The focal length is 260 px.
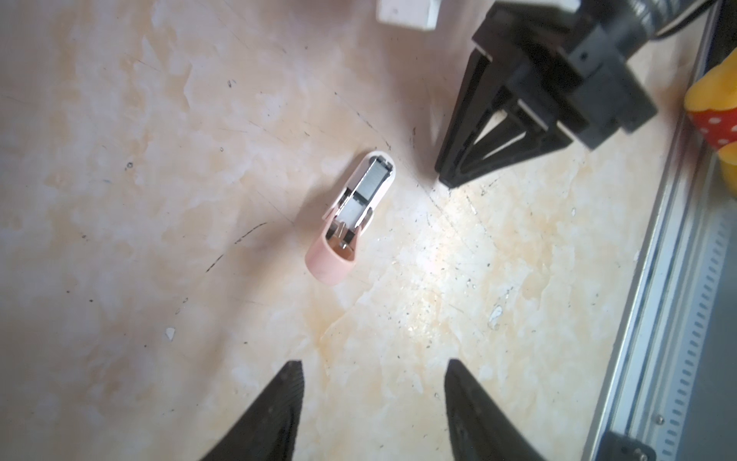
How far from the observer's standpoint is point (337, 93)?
194 millimetres

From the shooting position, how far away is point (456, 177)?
19.3 centimetres

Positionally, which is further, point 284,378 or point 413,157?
point 413,157

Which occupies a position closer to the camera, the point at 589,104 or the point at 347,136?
the point at 589,104

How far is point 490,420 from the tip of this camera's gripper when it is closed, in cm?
4.2

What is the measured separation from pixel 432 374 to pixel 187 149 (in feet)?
0.79

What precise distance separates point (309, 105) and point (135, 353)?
0.19 meters

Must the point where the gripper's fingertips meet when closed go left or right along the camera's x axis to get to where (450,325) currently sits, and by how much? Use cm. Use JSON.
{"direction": "right", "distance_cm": 6.6}

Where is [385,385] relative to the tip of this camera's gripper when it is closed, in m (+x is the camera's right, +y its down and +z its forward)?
(0.010, 0.066, 0.111)

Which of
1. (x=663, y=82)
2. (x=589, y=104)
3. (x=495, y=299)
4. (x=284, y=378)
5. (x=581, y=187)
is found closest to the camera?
(x=284, y=378)

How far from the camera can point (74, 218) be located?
15.2 centimetres

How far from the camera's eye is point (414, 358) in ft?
0.70

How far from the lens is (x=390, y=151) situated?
0.21 m

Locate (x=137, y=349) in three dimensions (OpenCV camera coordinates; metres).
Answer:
(-0.147, 0.071, 0.161)

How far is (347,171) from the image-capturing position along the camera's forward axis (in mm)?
196

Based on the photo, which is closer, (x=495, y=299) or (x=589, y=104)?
(x=589, y=104)

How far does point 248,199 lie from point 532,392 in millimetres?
295

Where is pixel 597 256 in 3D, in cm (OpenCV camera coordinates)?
(23.1, 2.8, 26.8)

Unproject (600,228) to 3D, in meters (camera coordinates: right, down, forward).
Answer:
(0.234, 0.001, 0.269)

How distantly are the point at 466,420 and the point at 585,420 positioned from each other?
0.30m

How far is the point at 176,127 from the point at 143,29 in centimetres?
5.8

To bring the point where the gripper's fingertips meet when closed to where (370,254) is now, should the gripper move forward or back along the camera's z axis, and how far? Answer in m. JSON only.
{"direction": "forward", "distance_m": 0.108}

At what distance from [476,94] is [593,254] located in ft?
0.73

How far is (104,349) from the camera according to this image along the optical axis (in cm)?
15.7

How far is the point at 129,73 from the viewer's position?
0.521 feet

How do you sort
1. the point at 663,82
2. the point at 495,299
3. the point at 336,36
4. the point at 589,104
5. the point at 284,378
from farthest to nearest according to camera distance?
the point at 663,82 → the point at 495,299 → the point at 336,36 → the point at 589,104 → the point at 284,378

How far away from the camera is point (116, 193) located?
158mm
